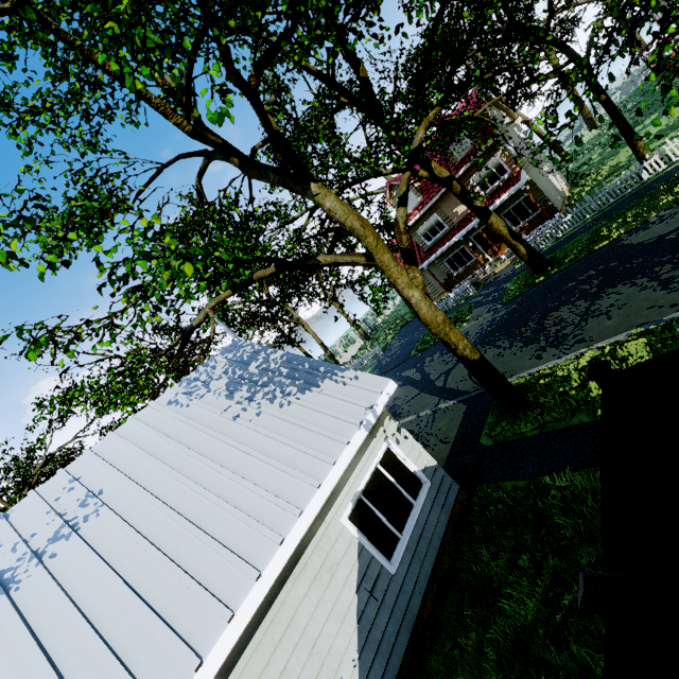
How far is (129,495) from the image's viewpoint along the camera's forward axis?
5.88m

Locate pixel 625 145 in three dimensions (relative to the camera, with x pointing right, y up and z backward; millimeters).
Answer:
(19160, 12975, -22750)

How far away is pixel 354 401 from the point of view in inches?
273

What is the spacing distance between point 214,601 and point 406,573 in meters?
3.48

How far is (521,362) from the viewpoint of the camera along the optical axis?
1109 cm

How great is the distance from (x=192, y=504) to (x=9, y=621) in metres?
2.45

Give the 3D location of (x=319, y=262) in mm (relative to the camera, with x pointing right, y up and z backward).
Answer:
(-520, 2037, -8992)

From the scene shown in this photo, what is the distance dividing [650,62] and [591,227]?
11.8 meters

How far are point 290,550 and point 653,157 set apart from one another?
2024 centimetres

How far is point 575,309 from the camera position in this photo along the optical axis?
11172 millimetres

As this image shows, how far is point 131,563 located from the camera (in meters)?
4.91

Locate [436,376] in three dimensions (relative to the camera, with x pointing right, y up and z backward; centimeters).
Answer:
(451, -170, -1579)

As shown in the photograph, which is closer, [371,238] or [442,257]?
[371,238]

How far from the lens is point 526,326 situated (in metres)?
12.9

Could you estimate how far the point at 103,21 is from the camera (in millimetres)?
7758

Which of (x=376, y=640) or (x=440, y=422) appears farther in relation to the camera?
(x=440, y=422)

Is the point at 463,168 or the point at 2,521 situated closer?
the point at 2,521

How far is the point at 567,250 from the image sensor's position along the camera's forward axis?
51.7ft

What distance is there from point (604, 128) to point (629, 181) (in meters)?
26.7

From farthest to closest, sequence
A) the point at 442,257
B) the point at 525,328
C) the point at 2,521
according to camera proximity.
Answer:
1. the point at 442,257
2. the point at 525,328
3. the point at 2,521

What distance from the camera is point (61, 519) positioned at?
5.63 m

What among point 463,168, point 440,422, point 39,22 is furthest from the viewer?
point 463,168

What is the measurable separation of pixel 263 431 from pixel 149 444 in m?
2.39
